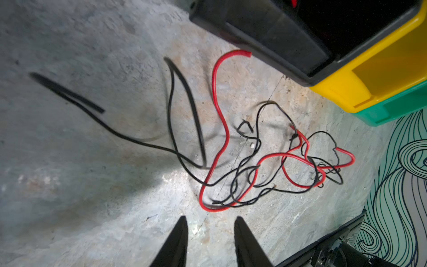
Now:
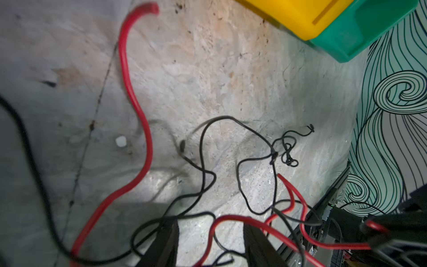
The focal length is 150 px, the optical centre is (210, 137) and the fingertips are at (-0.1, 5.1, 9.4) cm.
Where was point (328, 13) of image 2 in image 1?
[365, 104]
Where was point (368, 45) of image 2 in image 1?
[394, 118]
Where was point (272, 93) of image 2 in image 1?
[317, 136]
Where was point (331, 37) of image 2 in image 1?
[365, 113]
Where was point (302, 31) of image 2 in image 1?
[347, 109]
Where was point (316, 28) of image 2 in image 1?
[356, 109]
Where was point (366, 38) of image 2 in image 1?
[391, 116]
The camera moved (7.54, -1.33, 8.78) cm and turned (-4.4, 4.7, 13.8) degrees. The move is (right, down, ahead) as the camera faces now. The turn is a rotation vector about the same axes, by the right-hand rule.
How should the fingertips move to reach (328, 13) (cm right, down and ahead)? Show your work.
In image 1: (365, 104)
Lens distortion: small
With the camera's turn undone = (365, 104) rotated by (4.4, -4.7, -13.8) degrees = (333, 61)
Disparity in y = 61 - 13 = 48 px
Pixels from centre = 61 - 137 = -76 px
Depth = (focal length · move down - pixels from centre · move ahead) / disparity = (150 · (-1.33) - (-76) · 8.78) / 48 = (-199.5 - (-667.28)) / 48 = 467.78 / 48 = 9.7 cm
Right of the camera ≈ 7.7 cm
Down from the camera ≈ -7.5 cm
From the fingertips = (right, down, depth) - fingertips = (7.7, -7.5, 9.7) - (-0.1, 5.1, 9.4) = (7.8, -12.6, 0.3) cm
Would closing now pinch that exact spot? no
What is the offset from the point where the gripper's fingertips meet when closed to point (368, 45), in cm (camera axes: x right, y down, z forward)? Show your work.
In image 1: (394, 118)
Lens distortion: small, but non-square pixels can throw off triangulation
Depth by eye ≈ 17.7 cm
Right of the camera ≈ 18.7 cm
Down from the camera ≈ -10.2 cm
From the fingertips = (right, down, depth) - fingertips = (18.7, -10.2, 17.7) - (-0.1, 5.1, 9.4) = (18.8, -15.3, 8.3) cm
Would closing now pinch that exact spot? no
